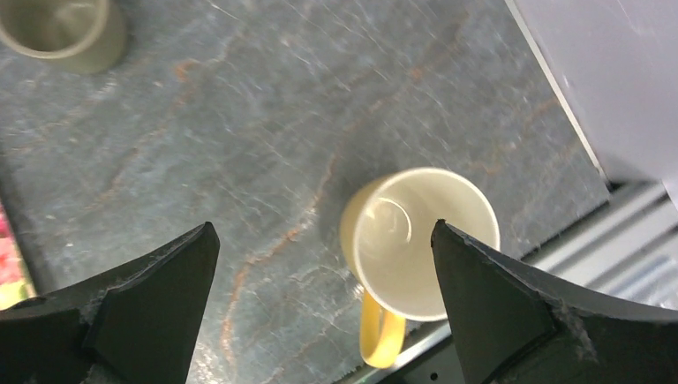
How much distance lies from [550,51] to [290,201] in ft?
0.86

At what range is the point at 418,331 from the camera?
310 mm

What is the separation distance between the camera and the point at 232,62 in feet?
0.94

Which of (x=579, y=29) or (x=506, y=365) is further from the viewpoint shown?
(x=579, y=29)

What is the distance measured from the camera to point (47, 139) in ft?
0.87

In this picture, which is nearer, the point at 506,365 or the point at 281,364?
the point at 506,365

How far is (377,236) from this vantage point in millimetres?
299

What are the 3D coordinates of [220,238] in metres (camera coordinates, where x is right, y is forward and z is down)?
(-0.089, 0.284, 0.035)

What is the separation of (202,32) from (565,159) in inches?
12.32

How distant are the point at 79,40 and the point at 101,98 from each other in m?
0.04

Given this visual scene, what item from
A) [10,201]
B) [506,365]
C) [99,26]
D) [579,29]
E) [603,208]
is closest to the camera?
[506,365]

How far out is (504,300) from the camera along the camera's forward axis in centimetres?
9.0

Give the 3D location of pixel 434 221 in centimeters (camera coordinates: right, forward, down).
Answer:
(7.3, 29.2, 2.2)

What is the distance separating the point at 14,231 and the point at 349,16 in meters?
0.29

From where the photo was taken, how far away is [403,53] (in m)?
0.31

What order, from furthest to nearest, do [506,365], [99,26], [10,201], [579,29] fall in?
[579,29] → [10,201] → [99,26] → [506,365]

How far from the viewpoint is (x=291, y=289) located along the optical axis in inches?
11.53

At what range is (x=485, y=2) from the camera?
0.32 meters

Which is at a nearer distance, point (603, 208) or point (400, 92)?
point (400, 92)

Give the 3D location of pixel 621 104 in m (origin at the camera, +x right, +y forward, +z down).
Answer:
(0.237, 0.324, -0.073)

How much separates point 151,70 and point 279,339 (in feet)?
0.73

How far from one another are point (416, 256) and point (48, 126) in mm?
285

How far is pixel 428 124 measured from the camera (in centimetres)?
30.9
